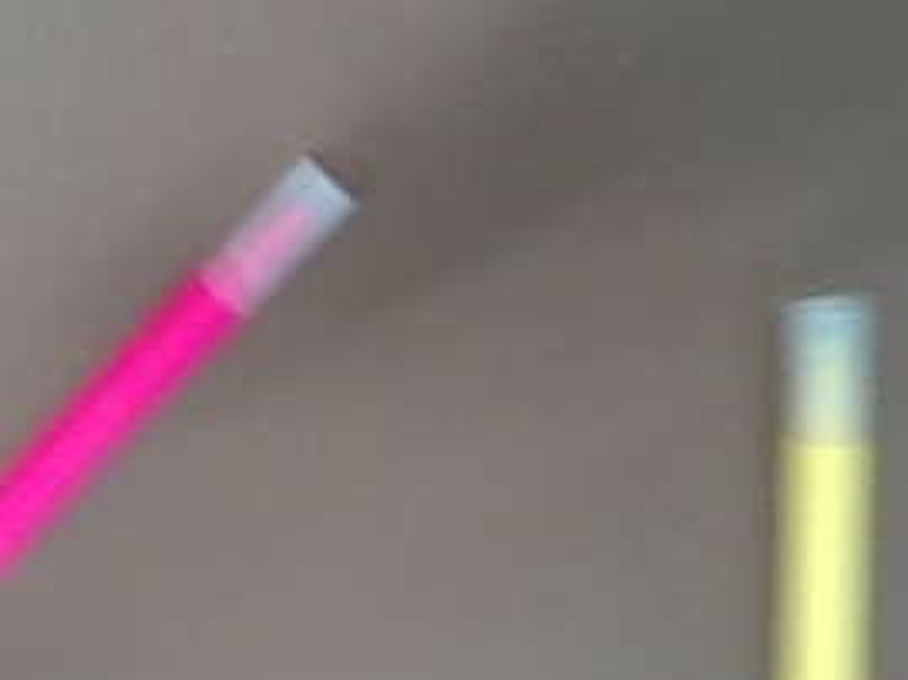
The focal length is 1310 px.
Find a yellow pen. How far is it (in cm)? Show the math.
Location: (825, 446)
Edge pixels: (777, 523), (868, 525)
Size in the image = sqrt((868 - 777)^2 + (525 - 523)^2) = 91 px
True size ≈ 2.5 cm
Distance from the camera = focal length * true size / size in the image = 1310 * 2.5 / 91 = 36.0 cm
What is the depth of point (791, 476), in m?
0.33
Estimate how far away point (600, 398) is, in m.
0.32
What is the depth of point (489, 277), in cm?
30.7
